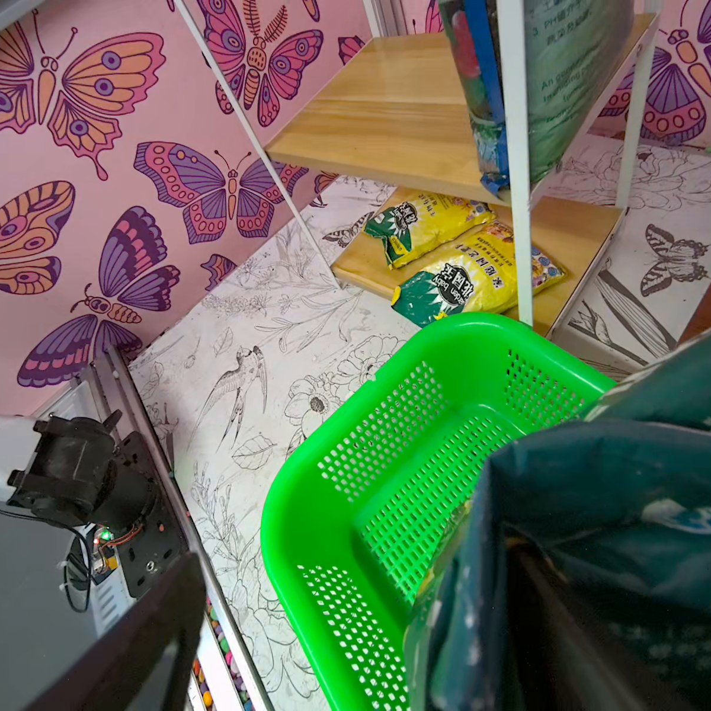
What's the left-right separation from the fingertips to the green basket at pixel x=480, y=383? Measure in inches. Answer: right: 4.5 inches
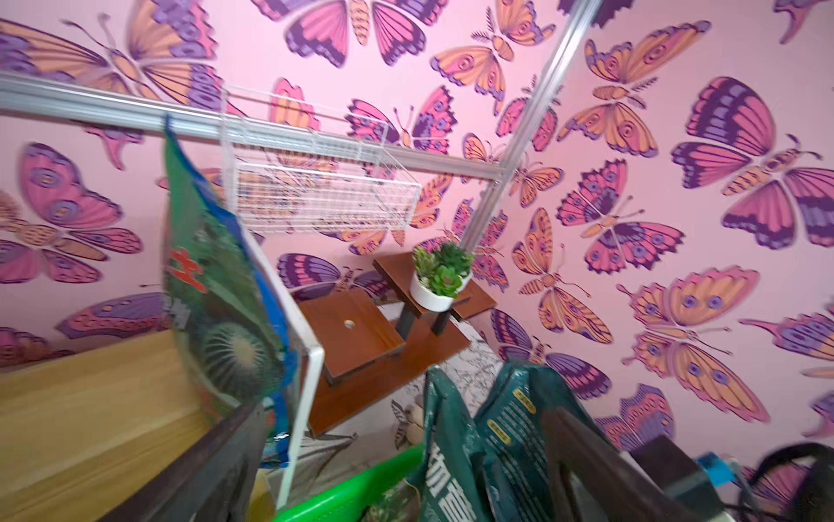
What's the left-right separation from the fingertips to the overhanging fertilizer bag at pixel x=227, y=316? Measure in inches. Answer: left: 4.7 inches
